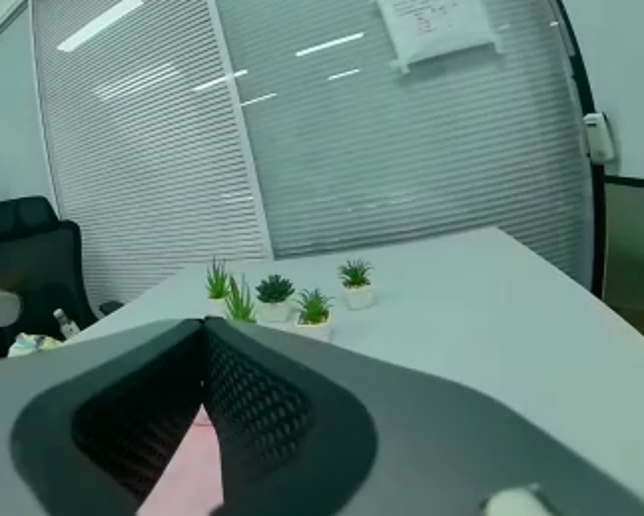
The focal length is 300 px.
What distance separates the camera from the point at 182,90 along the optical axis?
882 mm

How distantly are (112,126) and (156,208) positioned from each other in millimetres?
415

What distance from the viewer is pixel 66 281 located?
1020mm

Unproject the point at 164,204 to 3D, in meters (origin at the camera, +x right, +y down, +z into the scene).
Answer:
(-0.596, -0.190, 1.040)

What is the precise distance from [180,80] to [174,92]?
51mm

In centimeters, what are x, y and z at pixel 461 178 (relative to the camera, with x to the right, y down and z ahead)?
(43.2, -21.9, 92.8)

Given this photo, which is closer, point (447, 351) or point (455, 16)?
point (447, 351)

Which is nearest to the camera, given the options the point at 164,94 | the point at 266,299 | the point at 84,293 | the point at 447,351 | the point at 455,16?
the point at 447,351

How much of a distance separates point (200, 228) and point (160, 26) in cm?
81.6

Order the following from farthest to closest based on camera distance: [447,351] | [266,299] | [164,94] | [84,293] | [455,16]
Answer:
[84,293] → [164,94] → [455,16] → [266,299] → [447,351]

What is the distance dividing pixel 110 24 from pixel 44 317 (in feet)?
4.408

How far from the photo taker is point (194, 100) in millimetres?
892

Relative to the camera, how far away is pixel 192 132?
93.4cm

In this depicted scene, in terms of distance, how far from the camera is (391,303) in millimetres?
616

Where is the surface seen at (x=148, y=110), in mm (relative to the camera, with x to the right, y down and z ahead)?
(-638, -552, 915)

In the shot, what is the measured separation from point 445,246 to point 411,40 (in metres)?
0.588

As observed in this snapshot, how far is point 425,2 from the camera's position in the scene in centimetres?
73.7

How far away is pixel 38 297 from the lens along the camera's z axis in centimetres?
92.4

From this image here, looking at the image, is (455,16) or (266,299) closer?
(266,299)

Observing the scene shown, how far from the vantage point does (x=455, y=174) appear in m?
0.926

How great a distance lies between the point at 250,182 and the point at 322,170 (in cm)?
24.4

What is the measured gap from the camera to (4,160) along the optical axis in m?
1.077
